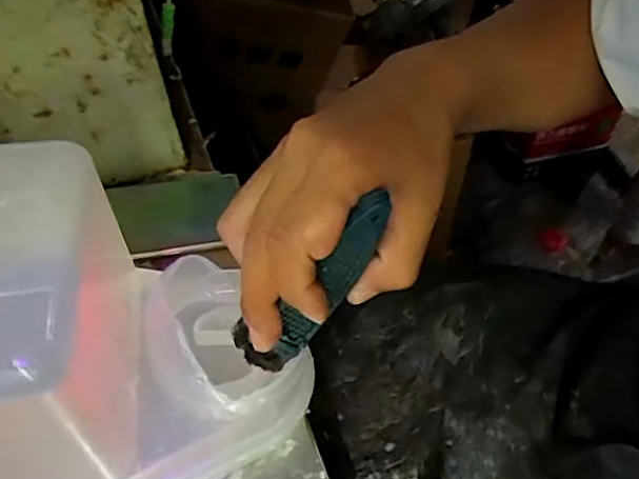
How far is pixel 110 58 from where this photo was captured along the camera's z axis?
0.413 metres

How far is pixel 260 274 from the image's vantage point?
282mm

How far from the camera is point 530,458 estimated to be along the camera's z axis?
38.5 cm

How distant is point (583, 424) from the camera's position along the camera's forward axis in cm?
38.7

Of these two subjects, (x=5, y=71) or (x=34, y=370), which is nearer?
(x=34, y=370)

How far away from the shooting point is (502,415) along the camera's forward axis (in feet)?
1.316

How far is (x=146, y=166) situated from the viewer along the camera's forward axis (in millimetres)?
491

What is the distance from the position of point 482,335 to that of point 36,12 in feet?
1.237

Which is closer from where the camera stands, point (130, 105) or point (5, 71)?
point (5, 71)

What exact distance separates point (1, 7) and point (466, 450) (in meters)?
0.400

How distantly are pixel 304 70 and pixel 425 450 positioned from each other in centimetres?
60.7

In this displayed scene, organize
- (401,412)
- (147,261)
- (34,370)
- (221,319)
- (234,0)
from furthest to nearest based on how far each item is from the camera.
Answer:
(234,0)
(401,412)
(147,261)
(221,319)
(34,370)

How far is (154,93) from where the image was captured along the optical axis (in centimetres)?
44.3

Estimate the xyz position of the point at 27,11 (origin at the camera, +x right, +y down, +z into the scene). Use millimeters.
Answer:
(-173, -137, 376)

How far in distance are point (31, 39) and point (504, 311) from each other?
1.273 ft

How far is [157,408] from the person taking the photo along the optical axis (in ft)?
1.102

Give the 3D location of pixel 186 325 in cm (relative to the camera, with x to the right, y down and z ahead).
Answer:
(-8.1, 5.3, 38.3)

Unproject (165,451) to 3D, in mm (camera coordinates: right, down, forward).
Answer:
(-78, 109, 321)

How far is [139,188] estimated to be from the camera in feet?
1.559

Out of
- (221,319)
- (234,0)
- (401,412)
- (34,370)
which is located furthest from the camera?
(234,0)

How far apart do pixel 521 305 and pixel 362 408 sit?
158 mm

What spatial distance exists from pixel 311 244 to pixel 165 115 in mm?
252

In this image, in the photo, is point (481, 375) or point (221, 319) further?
point (481, 375)
